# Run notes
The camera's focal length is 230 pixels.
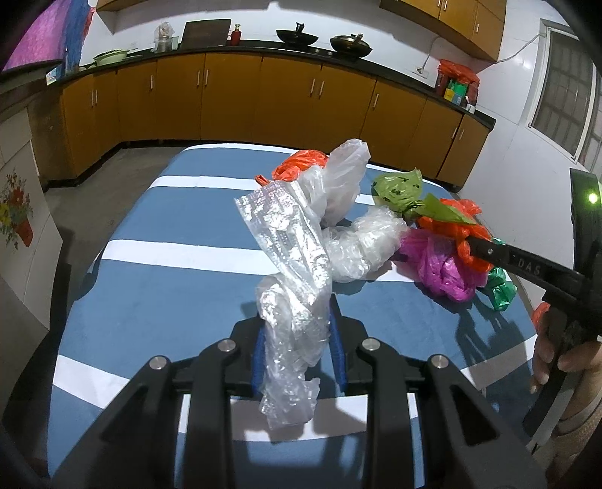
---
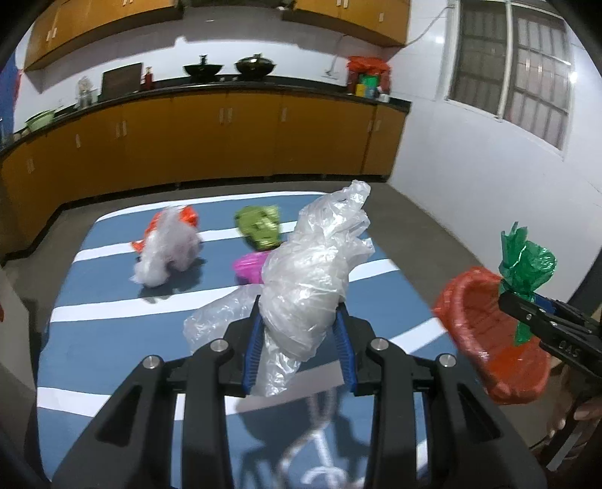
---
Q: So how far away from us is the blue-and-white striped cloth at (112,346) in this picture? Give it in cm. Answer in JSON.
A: {"result_cm": 18.1}
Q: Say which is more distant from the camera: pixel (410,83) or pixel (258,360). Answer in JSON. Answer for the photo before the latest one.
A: {"result": "pixel (410,83)"}
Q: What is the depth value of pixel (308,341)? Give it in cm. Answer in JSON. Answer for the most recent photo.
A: {"result_cm": 9.8}
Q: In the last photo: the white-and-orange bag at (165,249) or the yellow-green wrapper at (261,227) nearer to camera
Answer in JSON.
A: {"result": "white-and-orange bag"}
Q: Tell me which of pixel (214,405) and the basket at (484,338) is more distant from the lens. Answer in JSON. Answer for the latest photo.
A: {"result": "basket at (484,338)"}
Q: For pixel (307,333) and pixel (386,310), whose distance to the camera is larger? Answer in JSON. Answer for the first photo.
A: {"result": "pixel (386,310)"}
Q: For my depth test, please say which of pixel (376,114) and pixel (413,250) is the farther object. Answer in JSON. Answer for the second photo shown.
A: {"result": "pixel (376,114)"}
